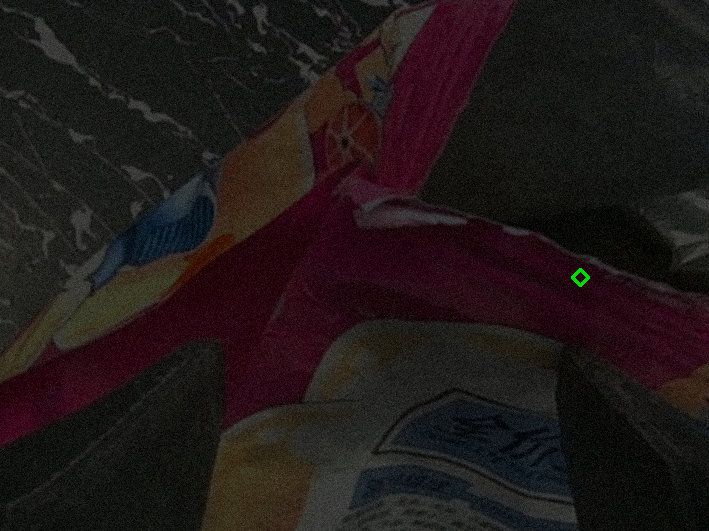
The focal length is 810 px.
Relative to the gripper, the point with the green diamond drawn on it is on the right.
